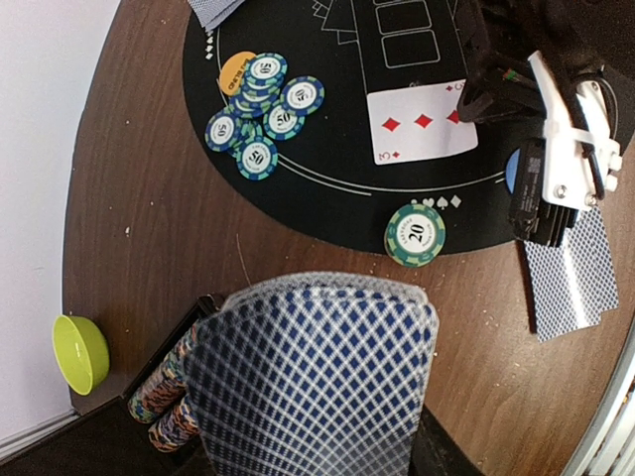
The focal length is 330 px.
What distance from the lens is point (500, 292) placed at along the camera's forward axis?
0.23 metres

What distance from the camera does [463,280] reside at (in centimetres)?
24.2

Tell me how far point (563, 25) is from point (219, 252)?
0.31 metres

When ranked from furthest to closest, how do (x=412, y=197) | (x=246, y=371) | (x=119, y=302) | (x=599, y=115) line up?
1. (x=119, y=302)
2. (x=412, y=197)
3. (x=599, y=115)
4. (x=246, y=371)

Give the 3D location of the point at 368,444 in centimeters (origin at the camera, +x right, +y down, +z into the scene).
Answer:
(1.0, 4.8, 7.1)

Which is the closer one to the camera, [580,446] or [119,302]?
[580,446]

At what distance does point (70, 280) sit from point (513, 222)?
0.56 m

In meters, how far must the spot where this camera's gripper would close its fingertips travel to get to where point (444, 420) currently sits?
0.21

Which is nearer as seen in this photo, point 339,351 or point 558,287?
point 339,351

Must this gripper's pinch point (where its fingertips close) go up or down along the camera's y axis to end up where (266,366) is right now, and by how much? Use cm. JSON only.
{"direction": "up", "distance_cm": 2.6}

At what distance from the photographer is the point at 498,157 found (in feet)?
0.74

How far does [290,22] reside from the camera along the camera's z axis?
27.3 centimetres

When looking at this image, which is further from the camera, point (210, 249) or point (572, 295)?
point (210, 249)

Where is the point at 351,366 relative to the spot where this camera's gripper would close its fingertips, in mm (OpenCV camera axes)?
(4, -26, -23)

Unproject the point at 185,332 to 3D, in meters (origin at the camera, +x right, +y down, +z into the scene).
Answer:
(-0.137, 0.082, 0.295)

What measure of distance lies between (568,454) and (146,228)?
497 mm

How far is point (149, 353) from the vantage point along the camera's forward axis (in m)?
0.35

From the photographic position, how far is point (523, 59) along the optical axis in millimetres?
126

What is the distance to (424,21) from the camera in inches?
9.26

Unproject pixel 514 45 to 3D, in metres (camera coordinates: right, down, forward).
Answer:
(0.093, -0.100, 0.126)

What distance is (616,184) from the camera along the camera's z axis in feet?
0.40

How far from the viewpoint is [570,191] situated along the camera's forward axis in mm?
126

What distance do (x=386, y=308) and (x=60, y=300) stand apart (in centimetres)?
58.2

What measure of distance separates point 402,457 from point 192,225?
301 millimetres

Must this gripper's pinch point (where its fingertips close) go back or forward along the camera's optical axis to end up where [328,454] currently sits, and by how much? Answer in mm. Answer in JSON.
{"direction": "back", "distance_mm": 22}

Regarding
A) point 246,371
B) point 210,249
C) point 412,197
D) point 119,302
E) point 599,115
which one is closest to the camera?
point 246,371

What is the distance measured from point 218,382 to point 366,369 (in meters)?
0.03
